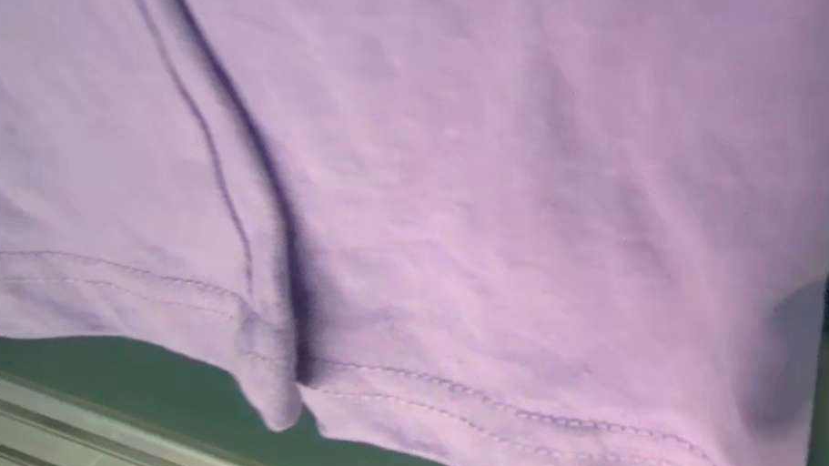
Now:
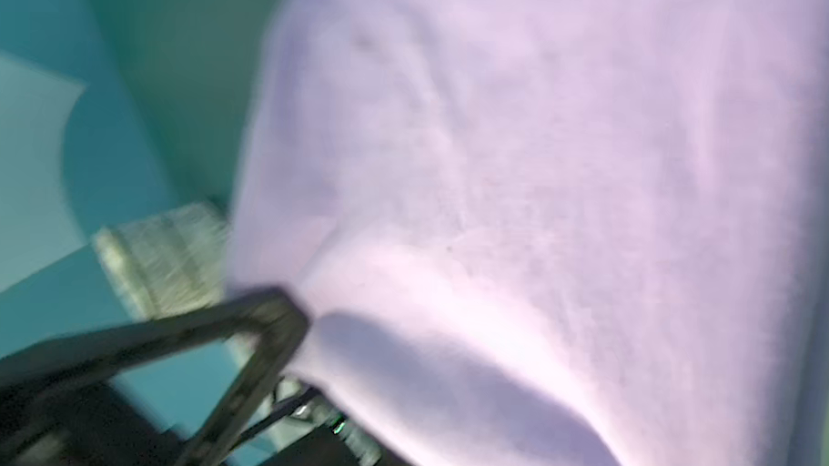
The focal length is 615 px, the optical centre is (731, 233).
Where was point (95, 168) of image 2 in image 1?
out of view
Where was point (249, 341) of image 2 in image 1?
out of view
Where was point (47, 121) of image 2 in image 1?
out of view
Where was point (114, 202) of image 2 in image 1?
out of view
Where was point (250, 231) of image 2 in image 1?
out of view
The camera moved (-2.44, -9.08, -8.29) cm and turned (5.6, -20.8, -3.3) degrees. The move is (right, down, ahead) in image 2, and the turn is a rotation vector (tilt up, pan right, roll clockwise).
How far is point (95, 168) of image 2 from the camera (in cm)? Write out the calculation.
In image 1: out of view, so can't triangulate
Depth by eye ≈ 50.8 cm
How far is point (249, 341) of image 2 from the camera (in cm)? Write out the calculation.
In image 1: out of view, so can't triangulate
Depth by eye ≈ 19.0 cm
